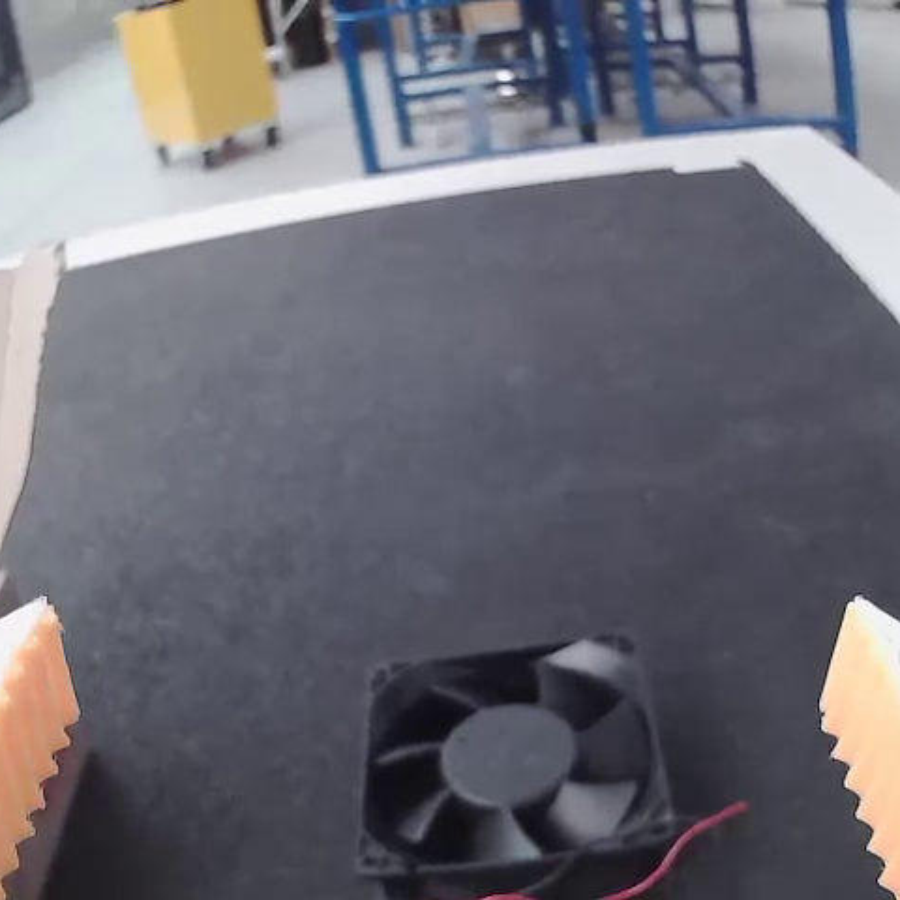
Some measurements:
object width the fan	91 millimeters
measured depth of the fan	306 millimeters
